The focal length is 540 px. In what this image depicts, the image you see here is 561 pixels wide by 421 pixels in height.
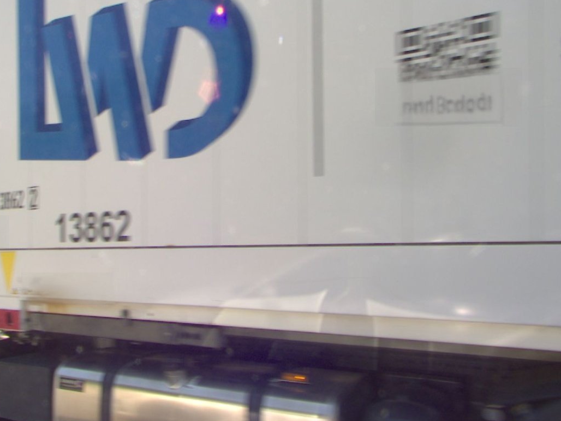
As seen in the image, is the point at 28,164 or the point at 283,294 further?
the point at 28,164

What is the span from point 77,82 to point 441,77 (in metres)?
1.77

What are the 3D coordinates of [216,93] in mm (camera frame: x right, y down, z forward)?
(-289, -502, 2421)

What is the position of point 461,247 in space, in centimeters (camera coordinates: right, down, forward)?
(63, 13, 204)

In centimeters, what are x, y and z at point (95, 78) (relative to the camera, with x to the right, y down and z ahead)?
(-96, -66, 271)

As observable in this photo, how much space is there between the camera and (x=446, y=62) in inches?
82.5

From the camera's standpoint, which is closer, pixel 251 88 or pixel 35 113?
pixel 251 88

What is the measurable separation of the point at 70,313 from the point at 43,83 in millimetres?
1240

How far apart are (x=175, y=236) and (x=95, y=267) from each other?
56 centimetres

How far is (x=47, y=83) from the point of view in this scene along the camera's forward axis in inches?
112

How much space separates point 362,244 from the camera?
7.05 ft

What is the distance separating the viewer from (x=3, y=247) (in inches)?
115

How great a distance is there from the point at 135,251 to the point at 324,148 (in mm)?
1010

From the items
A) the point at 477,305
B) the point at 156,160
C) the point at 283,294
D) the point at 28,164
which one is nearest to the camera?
the point at 477,305

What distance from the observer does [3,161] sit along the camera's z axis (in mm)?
2971

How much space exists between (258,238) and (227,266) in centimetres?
19

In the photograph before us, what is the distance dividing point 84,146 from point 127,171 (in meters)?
0.32

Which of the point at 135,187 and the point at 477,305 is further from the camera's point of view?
the point at 135,187

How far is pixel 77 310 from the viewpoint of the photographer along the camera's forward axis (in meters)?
2.68

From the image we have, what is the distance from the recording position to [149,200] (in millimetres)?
2555

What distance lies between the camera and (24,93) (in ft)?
9.53

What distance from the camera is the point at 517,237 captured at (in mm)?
1969

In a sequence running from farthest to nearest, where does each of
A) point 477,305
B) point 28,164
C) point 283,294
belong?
point 28,164 > point 283,294 > point 477,305
